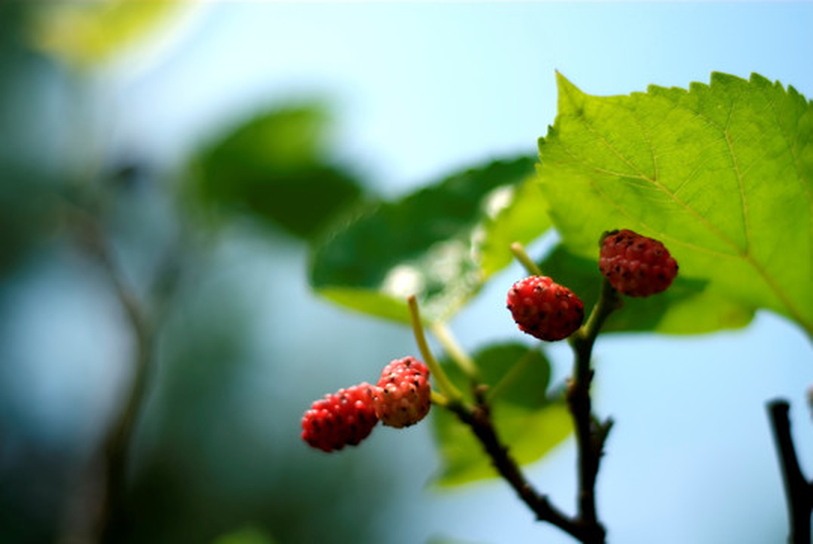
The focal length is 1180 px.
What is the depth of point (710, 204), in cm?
20.7
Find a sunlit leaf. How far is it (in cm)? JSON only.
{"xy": [692, 183], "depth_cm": 20.3}
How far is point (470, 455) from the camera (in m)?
0.285
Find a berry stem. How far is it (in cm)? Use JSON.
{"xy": [429, 357], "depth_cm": 22.1}
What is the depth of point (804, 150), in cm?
20.0
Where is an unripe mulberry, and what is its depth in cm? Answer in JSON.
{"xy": [340, 419], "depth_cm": 20.6}
